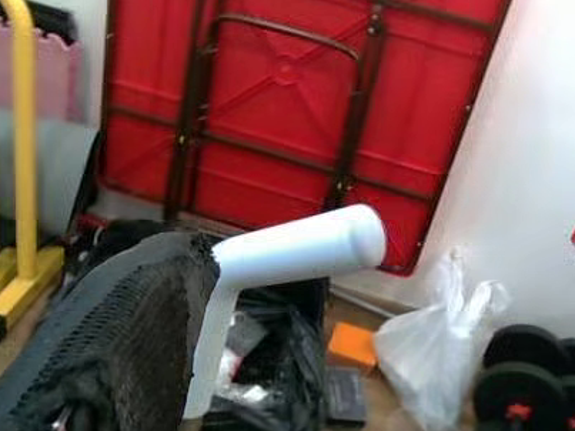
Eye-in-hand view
Measured from the camera, the closer of the spot at pixel <398, 24> and the spot at pixel <298, 373> is the spot at pixel <298, 373>.
From where the picture was taken, the spot at pixel <453, 163> is about one hundred thirty-one centimetres away.
Relative to the camera, the spot at pixel <451, 387> sits at a depth of one hundred twenty-seven centimetres.
Looking at the spot at pixel <197, 251> and the spot at pixel <317, 418>, the one further back is the spot at pixel <317, 418>.
Along the camera's viewing axis, the spot at pixel <424, 333> is one hundred thirty-five centimetres out.
Going straight from the spot at pixel <398, 24> to the spot at pixel <298, 373> covers seventy-four centimetres.
